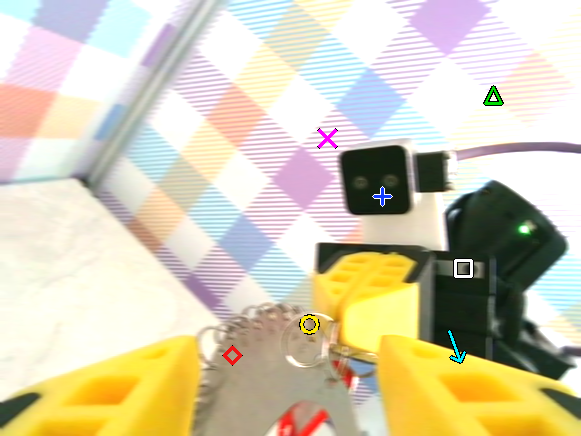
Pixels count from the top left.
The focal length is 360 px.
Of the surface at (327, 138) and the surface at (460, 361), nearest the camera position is the surface at (460, 361).
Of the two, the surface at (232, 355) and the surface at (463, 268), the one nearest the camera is the surface at (232, 355).
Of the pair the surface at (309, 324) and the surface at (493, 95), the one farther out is the surface at (493, 95).
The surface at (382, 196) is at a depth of 208 millimeters.
